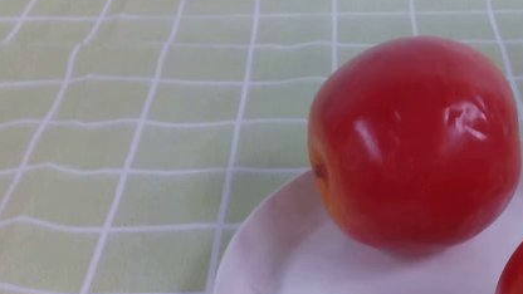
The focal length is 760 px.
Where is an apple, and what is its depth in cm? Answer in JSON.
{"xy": [415, 132], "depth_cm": 24.5}
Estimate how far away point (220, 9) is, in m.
0.480
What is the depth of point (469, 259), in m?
0.305
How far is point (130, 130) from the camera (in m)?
0.382
